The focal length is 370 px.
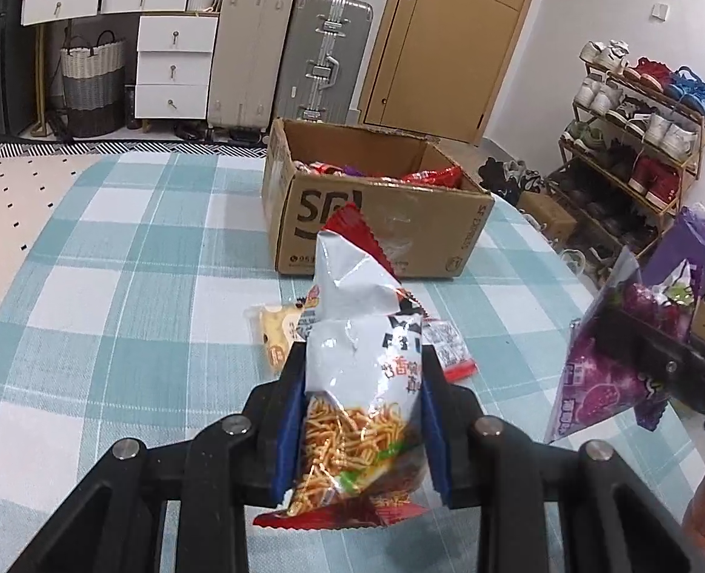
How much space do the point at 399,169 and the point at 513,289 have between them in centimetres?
26.8

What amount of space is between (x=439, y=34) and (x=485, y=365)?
3.010 m

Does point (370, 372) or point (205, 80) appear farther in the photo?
point (205, 80)

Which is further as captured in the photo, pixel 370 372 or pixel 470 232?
pixel 470 232

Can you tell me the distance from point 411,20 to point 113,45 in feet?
7.097

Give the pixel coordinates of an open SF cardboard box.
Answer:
(374,215)

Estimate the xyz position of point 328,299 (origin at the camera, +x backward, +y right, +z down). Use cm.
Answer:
(-12.5, -0.8, 0.4)

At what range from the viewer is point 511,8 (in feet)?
7.864

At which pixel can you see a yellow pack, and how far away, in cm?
[277,331], 35.7 cm

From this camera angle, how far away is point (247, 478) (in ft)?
0.228

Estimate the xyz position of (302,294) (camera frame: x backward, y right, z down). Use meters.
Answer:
(-0.437, -0.059, 0.009)

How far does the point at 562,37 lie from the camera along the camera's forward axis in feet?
7.345

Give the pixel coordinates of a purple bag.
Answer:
(688, 253)

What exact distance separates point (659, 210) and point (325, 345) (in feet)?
7.188

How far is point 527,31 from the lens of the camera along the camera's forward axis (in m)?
2.591

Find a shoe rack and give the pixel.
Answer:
(634, 143)

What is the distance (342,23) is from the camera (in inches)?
66.43

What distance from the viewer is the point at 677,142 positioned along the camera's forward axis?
1.271m

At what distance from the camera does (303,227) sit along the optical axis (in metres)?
0.403

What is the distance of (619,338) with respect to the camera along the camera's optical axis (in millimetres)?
179

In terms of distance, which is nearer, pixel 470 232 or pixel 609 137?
pixel 470 232
